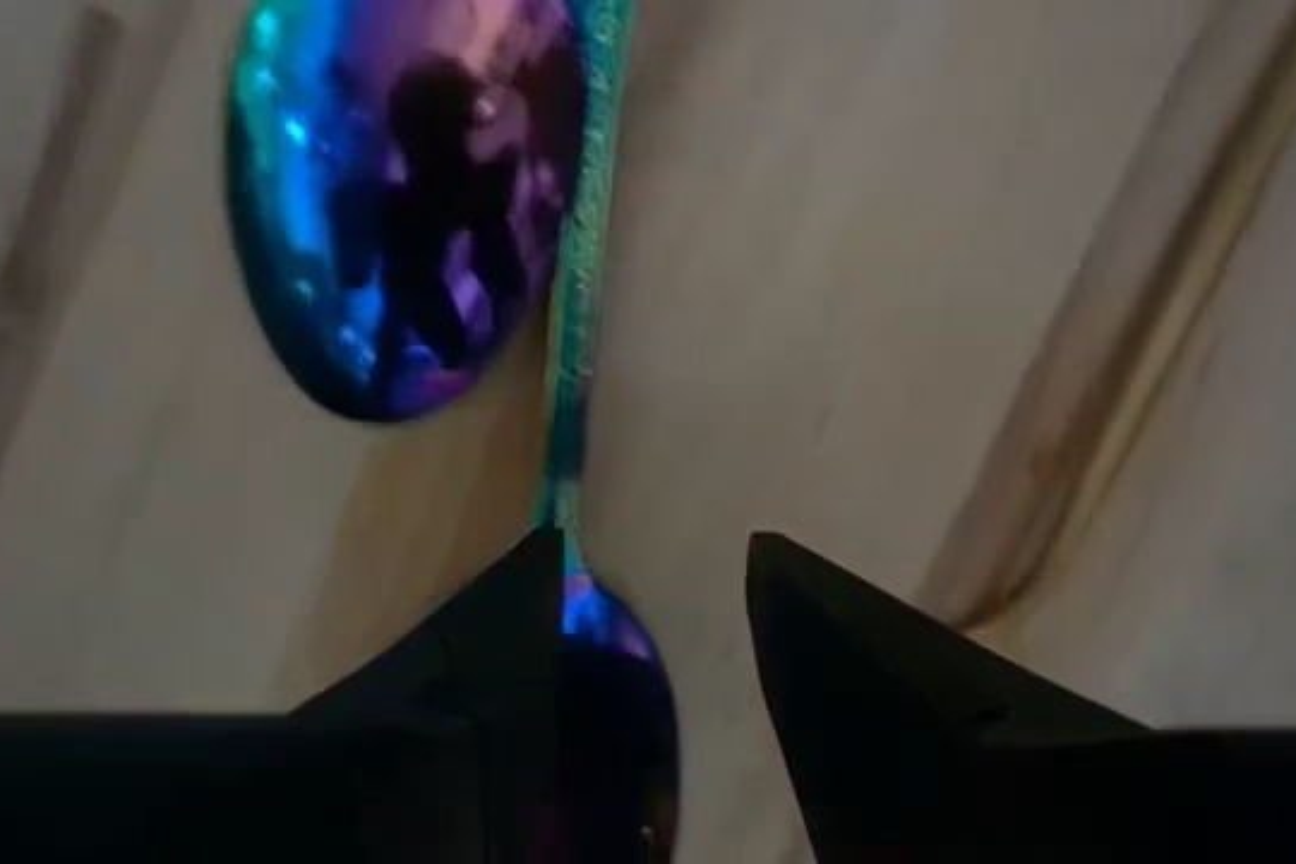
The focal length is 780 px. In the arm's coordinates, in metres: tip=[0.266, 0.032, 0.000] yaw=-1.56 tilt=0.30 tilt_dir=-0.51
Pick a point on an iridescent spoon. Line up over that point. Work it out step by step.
Iridescent spoon: at (618, 771)
Spot straight below the gripper: (649, 552)
Offset right in the image ≈ -0.006 m
Offset up in the image ≈ -0.034 m
Image right, in the arm's axes = (cos(yaw), sin(yaw)) = (cos(-1.56), sin(-1.56)) = (0.011, -1.000)
Image up, in the arm's axes = (-sin(yaw), cos(yaw)) = (1.000, 0.011)
Move = offset right * image right + offset up * image up = -0.006 * (0.011, -1.000) + (-0.034) * (1.000, 0.011) = (-0.034, 0.006) m
Goal = tip + move = (0.266, 0.032) + (-0.034, 0.006) = (0.232, 0.038) m
Distance to move = sqrt((-0.034)^2 + 0.006^2) = 0.035 m
Lined up before the move (within 0.02 m)? 0.035 >= 0.02, so no
